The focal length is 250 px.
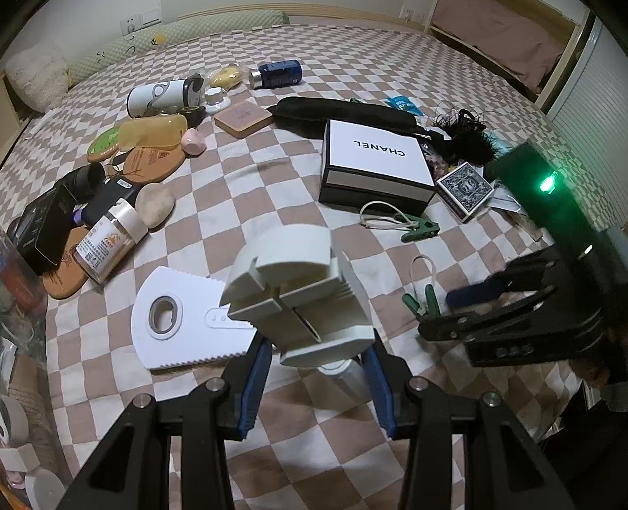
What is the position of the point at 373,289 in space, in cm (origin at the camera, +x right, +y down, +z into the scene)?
(5.2, 3.0, 21.5)

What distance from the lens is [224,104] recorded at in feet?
1.121

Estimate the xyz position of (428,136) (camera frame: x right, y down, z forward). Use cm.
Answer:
(14.9, -15.8, 28.4)

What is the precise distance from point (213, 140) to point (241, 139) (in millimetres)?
41

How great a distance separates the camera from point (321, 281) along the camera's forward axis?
0.083 metres

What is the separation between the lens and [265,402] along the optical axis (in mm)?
158

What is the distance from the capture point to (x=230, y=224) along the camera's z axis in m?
0.237

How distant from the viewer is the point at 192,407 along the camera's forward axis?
2.44 inches

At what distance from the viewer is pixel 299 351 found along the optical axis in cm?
10.5

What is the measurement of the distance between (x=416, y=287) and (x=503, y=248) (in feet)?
0.528

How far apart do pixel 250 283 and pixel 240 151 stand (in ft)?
0.867

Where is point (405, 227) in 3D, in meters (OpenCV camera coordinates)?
(0.097, -0.030, 0.254)

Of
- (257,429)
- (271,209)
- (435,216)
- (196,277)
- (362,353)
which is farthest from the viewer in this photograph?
(435,216)

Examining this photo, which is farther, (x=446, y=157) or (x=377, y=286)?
(x=446, y=157)

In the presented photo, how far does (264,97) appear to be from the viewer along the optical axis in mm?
369

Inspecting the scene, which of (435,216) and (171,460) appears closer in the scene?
(171,460)

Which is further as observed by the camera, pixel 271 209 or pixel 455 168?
pixel 455 168

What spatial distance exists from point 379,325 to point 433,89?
24.98 inches

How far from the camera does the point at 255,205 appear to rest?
0.251 metres

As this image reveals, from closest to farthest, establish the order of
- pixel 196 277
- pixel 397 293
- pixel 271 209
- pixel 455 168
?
pixel 196 277, pixel 397 293, pixel 271 209, pixel 455 168

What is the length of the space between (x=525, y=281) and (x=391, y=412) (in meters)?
0.164

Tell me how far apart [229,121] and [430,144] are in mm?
279

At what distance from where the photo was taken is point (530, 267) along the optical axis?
142mm
